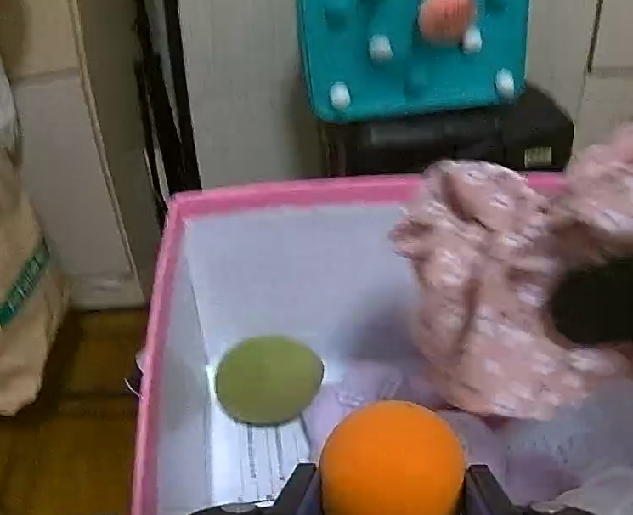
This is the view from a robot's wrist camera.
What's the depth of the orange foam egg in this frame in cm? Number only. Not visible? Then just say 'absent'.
13.3
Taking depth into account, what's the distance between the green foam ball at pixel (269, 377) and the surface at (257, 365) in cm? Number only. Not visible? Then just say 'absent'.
0.8
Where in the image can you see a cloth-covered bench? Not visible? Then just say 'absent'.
absent
